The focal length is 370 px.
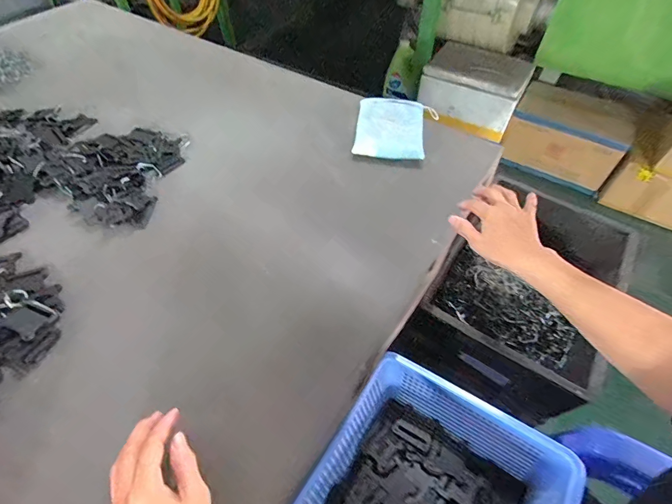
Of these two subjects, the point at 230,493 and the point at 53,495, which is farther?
the point at 230,493

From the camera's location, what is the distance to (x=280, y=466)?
472 millimetres

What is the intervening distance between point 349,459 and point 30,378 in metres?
0.371

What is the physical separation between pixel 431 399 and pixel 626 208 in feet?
5.278

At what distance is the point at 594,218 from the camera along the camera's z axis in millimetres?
654

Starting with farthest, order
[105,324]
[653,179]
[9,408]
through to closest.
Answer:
[653,179] → [105,324] → [9,408]

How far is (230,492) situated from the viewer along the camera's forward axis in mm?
437

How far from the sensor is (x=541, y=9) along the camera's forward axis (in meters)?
1.600

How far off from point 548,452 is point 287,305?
359 millimetres

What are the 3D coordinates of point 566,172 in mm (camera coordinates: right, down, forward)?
(983, -338, 1584)

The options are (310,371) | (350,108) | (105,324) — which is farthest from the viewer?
(350,108)

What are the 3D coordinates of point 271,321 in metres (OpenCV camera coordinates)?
(-0.094, 0.102, 0.539)

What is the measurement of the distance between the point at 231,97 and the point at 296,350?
0.613m

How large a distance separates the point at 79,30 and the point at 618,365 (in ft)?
4.086

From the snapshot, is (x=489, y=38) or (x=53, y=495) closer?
(x=53, y=495)

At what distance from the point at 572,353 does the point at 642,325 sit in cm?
26.0

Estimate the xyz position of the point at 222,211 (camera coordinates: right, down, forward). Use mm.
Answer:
(-163, -58, 533)

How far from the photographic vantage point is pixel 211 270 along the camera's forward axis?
0.527 m

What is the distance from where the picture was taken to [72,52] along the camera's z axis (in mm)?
867

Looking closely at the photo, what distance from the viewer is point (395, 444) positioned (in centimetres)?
47.1

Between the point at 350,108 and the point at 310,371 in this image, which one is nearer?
the point at 310,371

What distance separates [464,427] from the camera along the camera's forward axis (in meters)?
0.465

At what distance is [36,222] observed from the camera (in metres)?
0.542
